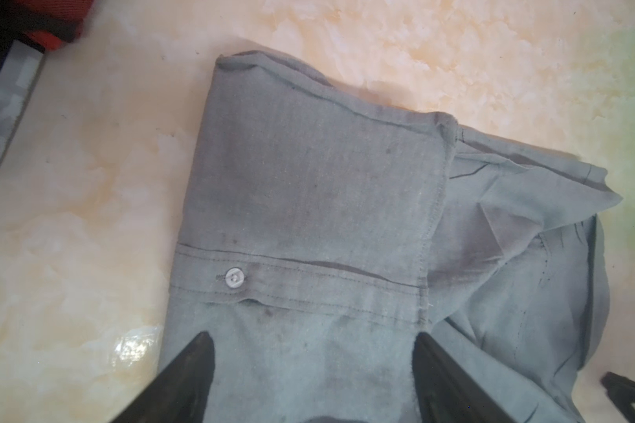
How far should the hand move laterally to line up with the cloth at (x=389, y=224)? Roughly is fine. 6 centimetres to the right
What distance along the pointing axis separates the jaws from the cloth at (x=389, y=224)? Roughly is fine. Roughly 9 centimetres
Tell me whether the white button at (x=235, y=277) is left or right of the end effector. Left
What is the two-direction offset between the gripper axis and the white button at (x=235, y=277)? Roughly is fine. 5 centimetres to the left, 3 centimetres down
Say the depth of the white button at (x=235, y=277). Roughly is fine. Roughly 17 centimetres
